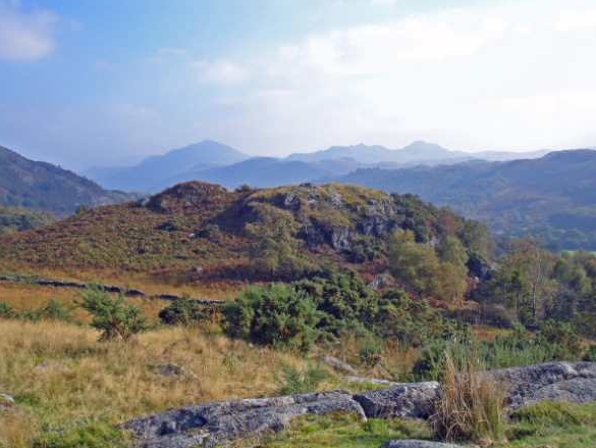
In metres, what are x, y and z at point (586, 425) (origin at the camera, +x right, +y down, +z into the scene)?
(2.54, 1.77, 3.10)

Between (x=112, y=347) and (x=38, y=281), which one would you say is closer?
(x=112, y=347)

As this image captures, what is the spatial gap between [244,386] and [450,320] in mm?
15461

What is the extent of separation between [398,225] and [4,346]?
4386cm

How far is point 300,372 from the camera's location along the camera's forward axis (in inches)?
208

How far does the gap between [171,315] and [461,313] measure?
23.0 meters

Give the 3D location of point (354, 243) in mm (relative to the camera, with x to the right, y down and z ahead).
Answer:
(6621, 2325, 41273)

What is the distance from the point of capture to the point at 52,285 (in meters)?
22.9

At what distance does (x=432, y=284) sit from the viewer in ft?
95.8

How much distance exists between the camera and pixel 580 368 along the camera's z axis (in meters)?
5.10

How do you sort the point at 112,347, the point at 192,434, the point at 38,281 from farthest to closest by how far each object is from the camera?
the point at 38,281 > the point at 112,347 > the point at 192,434

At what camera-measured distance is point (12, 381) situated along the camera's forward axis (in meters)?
4.86

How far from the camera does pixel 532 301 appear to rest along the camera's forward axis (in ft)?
96.9

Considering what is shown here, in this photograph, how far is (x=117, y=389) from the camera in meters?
4.84

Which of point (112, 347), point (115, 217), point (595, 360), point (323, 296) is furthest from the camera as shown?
point (115, 217)

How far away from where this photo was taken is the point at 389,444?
276 cm

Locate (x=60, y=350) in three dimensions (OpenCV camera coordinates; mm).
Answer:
(-4379, 2336, 6321)

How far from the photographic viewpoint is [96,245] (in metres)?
33.0

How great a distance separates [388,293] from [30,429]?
726 inches

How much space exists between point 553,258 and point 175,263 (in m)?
49.9

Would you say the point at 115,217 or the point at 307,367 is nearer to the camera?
the point at 307,367

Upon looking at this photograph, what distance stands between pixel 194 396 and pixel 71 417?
60.2 inches

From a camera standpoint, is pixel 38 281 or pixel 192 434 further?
pixel 38 281
